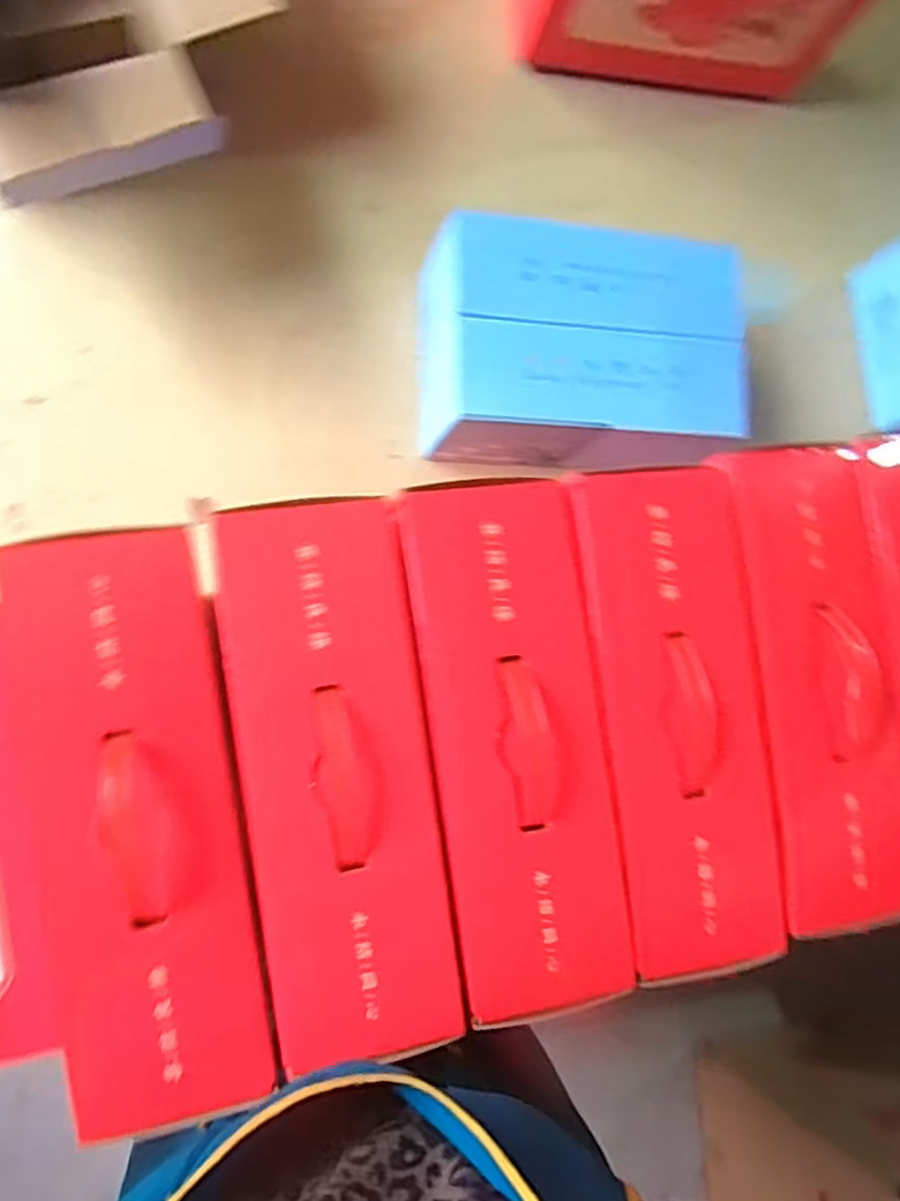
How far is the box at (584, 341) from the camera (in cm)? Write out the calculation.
Edge pixels: (417, 341), (745, 341)
Physical size: about 32.5 cm
Size in pixels = 745 - 417 = 328 px
Focal length: about 690 px
Depth = focal length * physical size / size in pixels = 690 * 32.5 / 328 = 68.4 cm
